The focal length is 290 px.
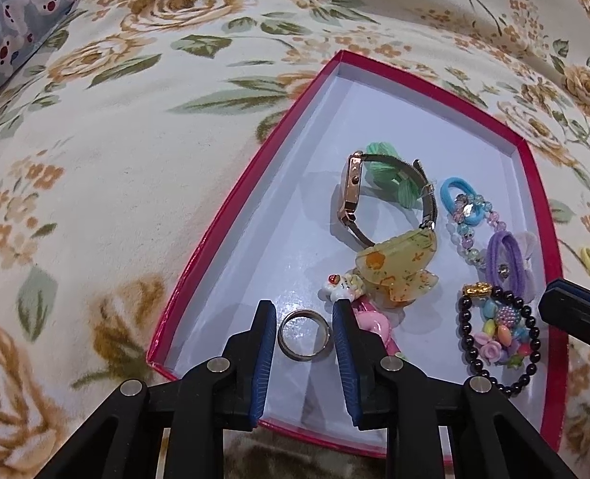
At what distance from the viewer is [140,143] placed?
19.4 centimetres

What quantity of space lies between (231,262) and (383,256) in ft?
0.24

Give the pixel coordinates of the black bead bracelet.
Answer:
(466, 338)

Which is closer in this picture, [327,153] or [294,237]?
[294,237]

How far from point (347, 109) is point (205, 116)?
0.12m

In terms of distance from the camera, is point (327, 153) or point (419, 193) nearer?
point (419, 193)

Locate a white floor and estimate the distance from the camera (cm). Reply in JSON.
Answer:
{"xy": [294, 242], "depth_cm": 15.7}

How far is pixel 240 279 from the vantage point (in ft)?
0.47

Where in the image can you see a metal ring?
(302, 356)

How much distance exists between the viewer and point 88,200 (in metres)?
0.17

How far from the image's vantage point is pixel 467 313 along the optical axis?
143 millimetres

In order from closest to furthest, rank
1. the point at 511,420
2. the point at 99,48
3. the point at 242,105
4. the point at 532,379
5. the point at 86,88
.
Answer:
the point at 511,420 < the point at 532,379 < the point at 242,105 < the point at 86,88 < the point at 99,48

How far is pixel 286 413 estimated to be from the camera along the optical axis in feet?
0.37

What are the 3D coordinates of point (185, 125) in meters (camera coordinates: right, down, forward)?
(-0.082, -0.084, 0.198)

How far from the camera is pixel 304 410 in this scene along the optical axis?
0.12 m

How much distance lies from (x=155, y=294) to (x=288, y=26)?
1.248 feet

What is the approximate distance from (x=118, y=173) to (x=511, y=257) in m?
0.28

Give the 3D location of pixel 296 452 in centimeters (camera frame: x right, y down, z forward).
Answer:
(0.0, 9.3, 10.4)

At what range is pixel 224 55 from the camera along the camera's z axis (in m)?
0.28

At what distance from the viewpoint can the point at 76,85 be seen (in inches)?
9.63

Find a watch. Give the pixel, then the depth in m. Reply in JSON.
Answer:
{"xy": [348, 194], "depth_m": 0.151}
